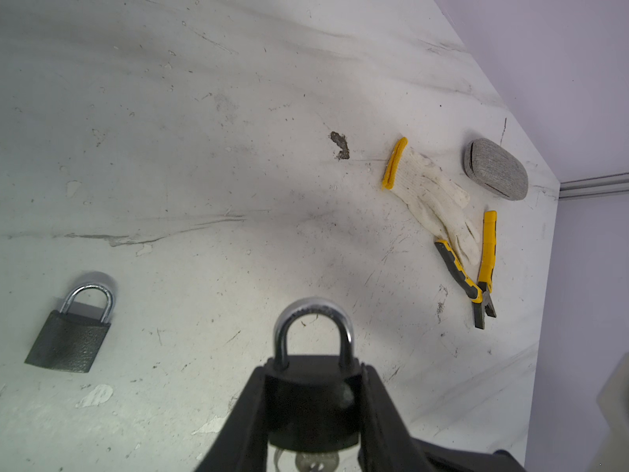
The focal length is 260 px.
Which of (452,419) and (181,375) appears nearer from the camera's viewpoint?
(181,375)

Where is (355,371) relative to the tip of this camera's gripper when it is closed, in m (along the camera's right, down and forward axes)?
(0.014, -0.009, -0.009)

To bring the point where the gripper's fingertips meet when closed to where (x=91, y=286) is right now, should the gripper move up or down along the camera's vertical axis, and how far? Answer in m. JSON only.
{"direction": "up", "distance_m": 0.019}

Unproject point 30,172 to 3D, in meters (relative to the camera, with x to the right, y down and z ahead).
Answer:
(-0.175, -0.036, 0.163)

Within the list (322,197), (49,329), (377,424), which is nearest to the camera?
(377,424)

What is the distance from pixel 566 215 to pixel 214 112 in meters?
0.795

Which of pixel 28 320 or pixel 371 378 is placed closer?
pixel 371 378

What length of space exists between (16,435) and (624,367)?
31.7 centimetres

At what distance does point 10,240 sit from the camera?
159 mm

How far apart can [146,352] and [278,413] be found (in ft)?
0.518

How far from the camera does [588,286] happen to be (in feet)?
1.830

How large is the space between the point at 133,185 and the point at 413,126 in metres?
0.320

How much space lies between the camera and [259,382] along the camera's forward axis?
0.084m

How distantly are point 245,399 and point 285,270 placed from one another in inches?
6.88

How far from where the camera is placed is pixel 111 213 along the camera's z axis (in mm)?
184

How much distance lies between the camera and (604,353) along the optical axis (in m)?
0.510

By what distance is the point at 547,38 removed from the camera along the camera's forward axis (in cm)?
39.2

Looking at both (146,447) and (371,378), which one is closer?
(371,378)

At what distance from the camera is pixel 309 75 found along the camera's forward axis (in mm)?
268

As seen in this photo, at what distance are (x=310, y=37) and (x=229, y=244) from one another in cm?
21.2

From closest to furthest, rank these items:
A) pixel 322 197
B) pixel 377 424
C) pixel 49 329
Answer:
1. pixel 377 424
2. pixel 49 329
3. pixel 322 197

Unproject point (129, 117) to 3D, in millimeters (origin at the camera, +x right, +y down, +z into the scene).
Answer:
(-133, -80, 189)

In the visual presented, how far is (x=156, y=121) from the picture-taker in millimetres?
198

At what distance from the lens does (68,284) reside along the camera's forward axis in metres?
0.172

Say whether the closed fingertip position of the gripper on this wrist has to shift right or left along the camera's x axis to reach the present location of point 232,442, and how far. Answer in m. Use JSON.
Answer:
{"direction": "left", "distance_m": 0.019}

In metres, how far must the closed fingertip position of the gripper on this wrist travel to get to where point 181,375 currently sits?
0.157

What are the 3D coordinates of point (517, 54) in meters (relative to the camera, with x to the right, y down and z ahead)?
(0.328, -0.275, 0.423)
